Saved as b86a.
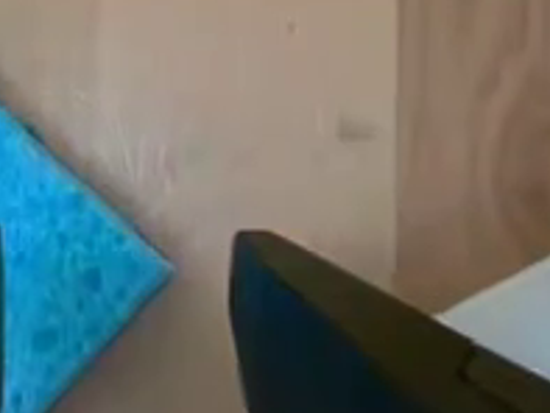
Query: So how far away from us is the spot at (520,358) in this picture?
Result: 10.4 cm.
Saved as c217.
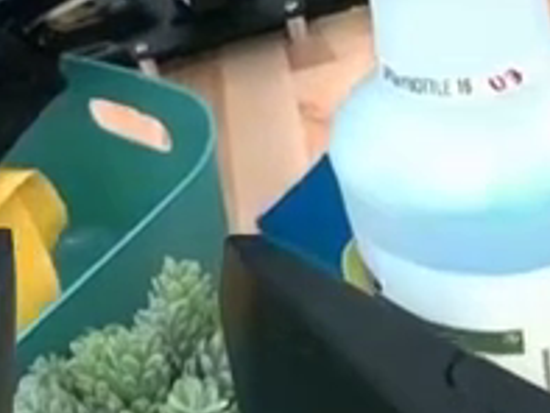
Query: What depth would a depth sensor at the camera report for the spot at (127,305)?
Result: 34.7 cm.
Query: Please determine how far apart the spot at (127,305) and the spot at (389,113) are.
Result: 13.0 cm.
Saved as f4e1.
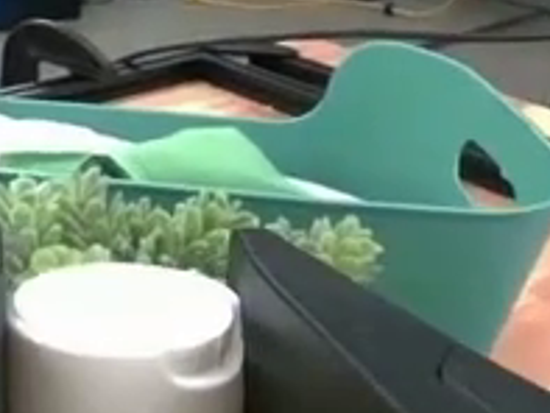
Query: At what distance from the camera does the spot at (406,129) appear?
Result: 43.4 cm.
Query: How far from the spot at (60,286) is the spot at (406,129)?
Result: 34.0 cm.
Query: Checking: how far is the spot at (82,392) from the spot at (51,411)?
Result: 0.4 cm.
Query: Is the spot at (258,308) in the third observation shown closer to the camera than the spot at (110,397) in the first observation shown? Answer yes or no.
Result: Yes.
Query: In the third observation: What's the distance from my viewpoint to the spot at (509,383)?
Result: 7.5 cm.
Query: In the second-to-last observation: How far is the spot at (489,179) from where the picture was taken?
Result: 26.6 cm.
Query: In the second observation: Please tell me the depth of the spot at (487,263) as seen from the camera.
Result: 27.8 cm.
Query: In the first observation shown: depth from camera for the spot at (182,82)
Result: 13.5 cm.
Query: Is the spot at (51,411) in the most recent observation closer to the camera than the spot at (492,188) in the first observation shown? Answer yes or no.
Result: Yes.
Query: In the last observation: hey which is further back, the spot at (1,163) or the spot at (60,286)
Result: The spot at (1,163).
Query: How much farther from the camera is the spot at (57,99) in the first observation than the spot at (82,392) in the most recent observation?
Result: 4.4 cm.
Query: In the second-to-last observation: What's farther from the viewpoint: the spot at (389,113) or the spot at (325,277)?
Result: The spot at (389,113).
